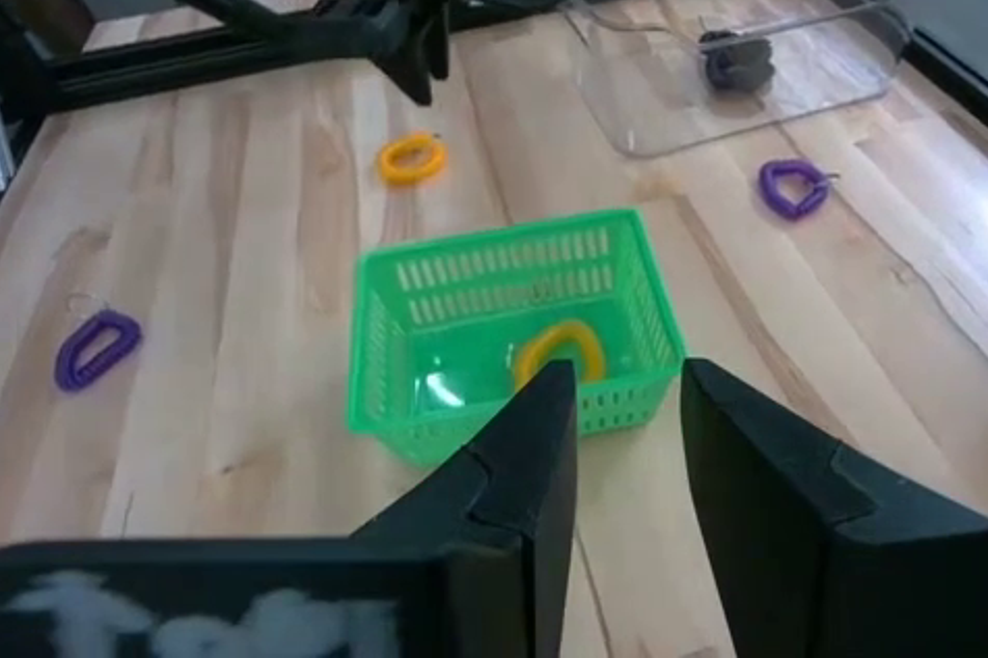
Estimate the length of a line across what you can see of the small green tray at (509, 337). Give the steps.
True span: about 15.2 cm
Opposite edges: (349, 368), (671, 304)
Apparent span = sqrt((671 - 349)^2 + (368 - 304)^2) = 328 px
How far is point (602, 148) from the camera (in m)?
0.504
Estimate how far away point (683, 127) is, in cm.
48.8
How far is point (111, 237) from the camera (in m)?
0.477
